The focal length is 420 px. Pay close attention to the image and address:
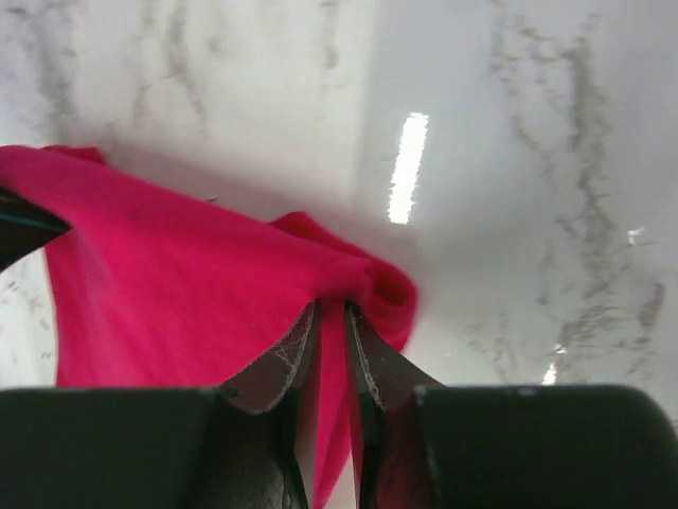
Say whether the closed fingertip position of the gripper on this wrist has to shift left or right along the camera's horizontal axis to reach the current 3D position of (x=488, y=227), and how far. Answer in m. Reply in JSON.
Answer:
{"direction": "right", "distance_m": 0.050}

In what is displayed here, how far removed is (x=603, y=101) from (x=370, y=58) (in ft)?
0.221

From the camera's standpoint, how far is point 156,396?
0.034 m

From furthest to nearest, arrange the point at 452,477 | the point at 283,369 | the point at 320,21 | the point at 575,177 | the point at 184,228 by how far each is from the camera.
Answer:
the point at 184,228 → the point at 320,21 → the point at 575,177 → the point at 283,369 → the point at 452,477

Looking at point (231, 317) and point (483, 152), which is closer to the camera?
point (483, 152)

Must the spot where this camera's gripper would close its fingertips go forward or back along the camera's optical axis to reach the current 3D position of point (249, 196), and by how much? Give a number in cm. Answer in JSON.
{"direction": "forward", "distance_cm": 2.6}

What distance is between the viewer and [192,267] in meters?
0.171

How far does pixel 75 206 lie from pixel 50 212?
25mm

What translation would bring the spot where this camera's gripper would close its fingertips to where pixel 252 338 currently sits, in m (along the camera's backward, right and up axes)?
(-0.029, -0.034, -0.015)

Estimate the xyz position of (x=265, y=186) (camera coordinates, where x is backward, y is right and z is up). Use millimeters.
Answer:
(-169, -29, 28)

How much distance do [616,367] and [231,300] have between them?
138 millimetres

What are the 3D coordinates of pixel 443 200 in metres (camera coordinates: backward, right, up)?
(-0.135, 0.035, 0.018)

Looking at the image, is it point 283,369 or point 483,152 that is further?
point 483,152

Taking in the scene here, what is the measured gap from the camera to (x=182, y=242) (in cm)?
16.5

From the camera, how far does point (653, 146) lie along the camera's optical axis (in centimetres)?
10.3

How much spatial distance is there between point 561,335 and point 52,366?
384 millimetres

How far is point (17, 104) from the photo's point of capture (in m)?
0.238

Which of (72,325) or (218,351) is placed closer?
(218,351)

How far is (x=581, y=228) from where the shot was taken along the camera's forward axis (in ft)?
0.385

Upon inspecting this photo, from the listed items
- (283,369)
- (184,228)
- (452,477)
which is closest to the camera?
(452,477)

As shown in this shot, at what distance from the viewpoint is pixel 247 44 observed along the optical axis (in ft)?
0.494

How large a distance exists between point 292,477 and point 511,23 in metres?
0.120

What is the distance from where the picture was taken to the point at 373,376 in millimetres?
83

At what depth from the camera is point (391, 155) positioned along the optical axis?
0.138 m

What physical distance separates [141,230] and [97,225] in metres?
0.024

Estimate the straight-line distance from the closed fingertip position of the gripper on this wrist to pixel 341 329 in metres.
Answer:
0.007

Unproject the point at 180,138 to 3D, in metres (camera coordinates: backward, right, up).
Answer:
(-0.183, -0.069, 0.052)
